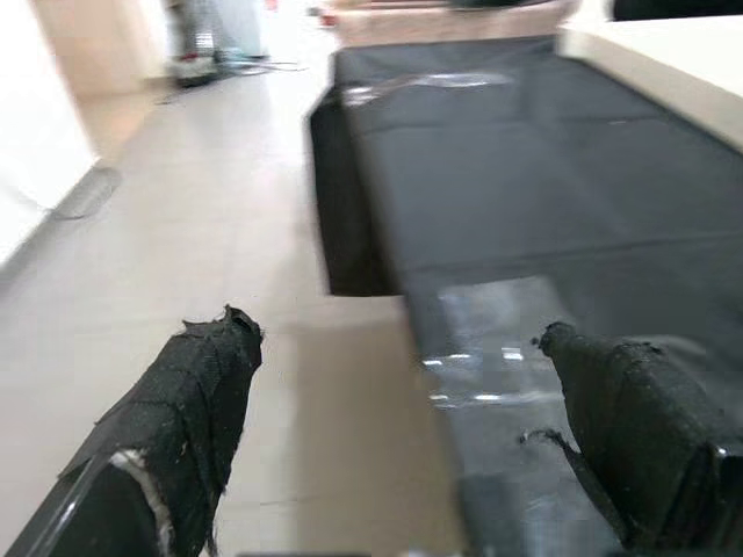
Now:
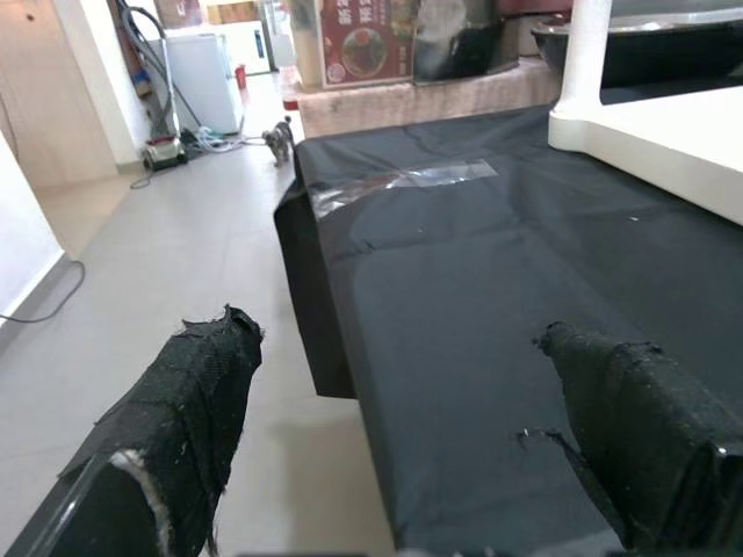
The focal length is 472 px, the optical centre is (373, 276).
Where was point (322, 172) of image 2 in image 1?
[357, 72]
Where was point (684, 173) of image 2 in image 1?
[673, 86]
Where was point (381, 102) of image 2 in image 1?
[415, 25]
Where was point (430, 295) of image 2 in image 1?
[442, 157]
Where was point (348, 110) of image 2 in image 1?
[383, 30]
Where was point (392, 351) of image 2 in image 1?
[409, 187]
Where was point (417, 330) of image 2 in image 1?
[429, 176]
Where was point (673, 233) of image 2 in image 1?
[651, 132]
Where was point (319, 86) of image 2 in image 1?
[355, 5]
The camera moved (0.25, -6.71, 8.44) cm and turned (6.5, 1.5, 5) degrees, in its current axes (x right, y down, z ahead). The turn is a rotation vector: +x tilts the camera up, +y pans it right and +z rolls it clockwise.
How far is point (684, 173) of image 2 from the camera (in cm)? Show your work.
In image 1: (673, 86)
Lens distortion: small
Corrected for the turn = (673, 86) rotated by (-6.5, -1.5, -5) degrees = (630, 125)
Parallax in x = 630 - 684 = -54 px
Pixels from centre = 630 - 373 = 257 px
Depth = (focal length · move right - pixels from centre · move ahead) / parallax = (472 · 0.25 - 257 · 8.44) / (-54) = (118 - 2169.08) / (-54) = -2051.08 / (-54) = 38.0 cm
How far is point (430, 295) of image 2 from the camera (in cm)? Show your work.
In image 1: (442, 157)
Lens distortion: small
Corrected for the turn = (442, 157) rotated by (-6.5, -1.5, -5) degrees = (420, 208)
Parallax in y = 208 - 295 = -87 px
Pixels from centre = 208 - 276 = -68 px
Depth = (focal length · move down - pixels from centre · move ahead) / parallax = (472 · (-6.71) - (-68) · 8.44) / (-87) = (-3167.12 - (-573.92)) / (-87) = -2593.2 / (-87) = 29.8 cm
